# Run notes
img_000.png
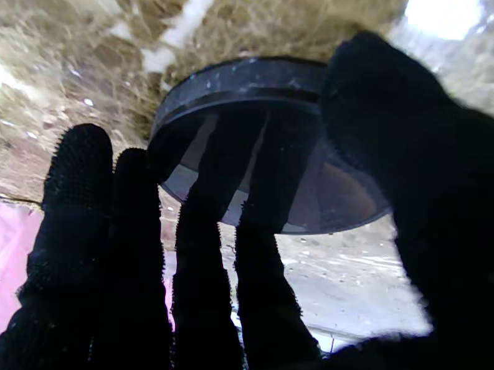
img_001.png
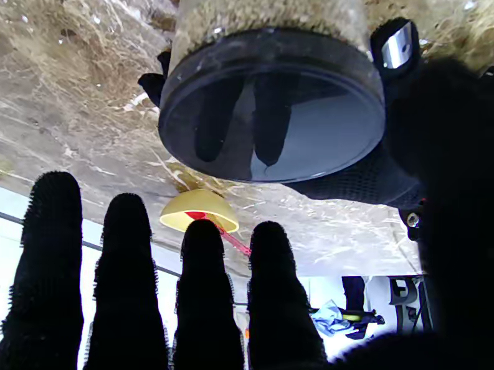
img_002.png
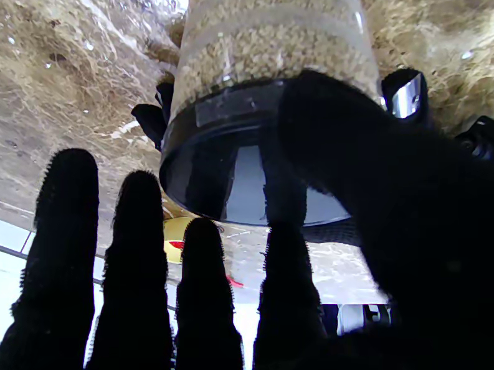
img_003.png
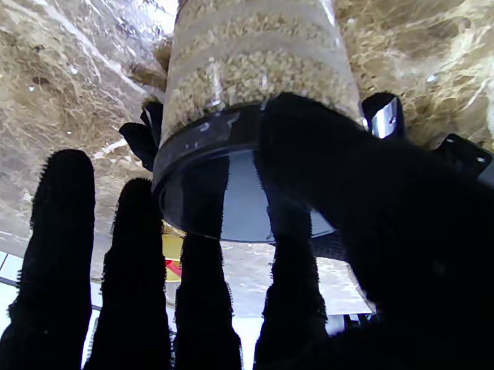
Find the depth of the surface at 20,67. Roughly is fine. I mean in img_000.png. approx. 0.11m
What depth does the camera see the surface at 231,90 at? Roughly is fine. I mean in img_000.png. approx. 0.10m
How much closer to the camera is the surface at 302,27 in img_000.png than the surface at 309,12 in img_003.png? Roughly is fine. 0.06m
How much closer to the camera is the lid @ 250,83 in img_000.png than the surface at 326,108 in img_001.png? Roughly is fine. 0.02m
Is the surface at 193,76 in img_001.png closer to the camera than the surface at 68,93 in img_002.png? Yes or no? yes
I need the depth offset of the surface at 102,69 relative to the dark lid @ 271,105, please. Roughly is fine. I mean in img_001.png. approx. 0.12m
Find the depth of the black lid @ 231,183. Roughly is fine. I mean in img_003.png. approx. 0.12m
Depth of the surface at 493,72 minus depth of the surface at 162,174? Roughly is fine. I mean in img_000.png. approx. -0.05m
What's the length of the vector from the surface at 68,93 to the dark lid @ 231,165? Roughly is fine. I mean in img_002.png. approx. 0.17m
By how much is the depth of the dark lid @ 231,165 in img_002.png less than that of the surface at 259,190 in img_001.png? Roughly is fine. 0.31m
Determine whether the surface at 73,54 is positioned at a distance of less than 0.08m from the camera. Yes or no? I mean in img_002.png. no
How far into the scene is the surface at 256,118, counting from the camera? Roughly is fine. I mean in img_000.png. approx. 0.10m
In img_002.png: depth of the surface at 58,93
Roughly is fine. approx. 0.22m
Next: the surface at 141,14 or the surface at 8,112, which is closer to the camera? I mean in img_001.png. the surface at 141,14
